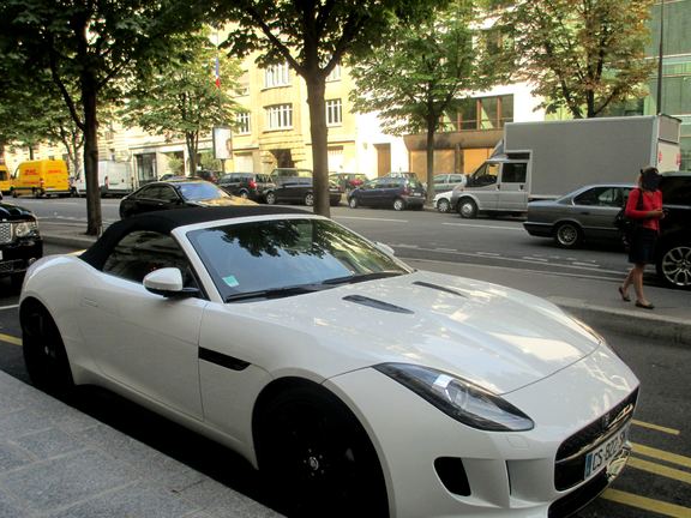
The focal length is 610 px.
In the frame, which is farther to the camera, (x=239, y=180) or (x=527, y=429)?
(x=239, y=180)

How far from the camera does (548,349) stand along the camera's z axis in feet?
9.30

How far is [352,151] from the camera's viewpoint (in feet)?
139

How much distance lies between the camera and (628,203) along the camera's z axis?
7.28m

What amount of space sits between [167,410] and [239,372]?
780 millimetres

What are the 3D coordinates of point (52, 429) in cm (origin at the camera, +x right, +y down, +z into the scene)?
(-167, 97, 350)

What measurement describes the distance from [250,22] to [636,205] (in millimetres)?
6629

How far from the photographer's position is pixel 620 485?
3243 millimetres

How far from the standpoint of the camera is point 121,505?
266 cm

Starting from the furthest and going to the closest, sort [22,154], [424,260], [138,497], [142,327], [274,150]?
1. [22,154]
2. [274,150]
3. [424,260]
4. [142,327]
5. [138,497]

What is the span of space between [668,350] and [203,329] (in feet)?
15.7

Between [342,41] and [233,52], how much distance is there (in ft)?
6.60

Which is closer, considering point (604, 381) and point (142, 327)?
point (604, 381)

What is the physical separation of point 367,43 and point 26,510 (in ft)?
28.8

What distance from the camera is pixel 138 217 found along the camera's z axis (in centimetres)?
405

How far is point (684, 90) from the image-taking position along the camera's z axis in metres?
31.7

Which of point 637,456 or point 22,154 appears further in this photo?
point 22,154

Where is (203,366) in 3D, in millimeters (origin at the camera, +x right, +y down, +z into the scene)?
(-711, 537, 3069)

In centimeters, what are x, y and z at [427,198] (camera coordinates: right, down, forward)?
(379, -279, 2818)

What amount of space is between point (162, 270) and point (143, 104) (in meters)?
30.4

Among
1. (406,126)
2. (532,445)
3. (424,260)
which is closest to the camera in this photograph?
(532,445)

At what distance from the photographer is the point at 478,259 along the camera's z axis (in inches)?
476

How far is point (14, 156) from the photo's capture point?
7479 cm
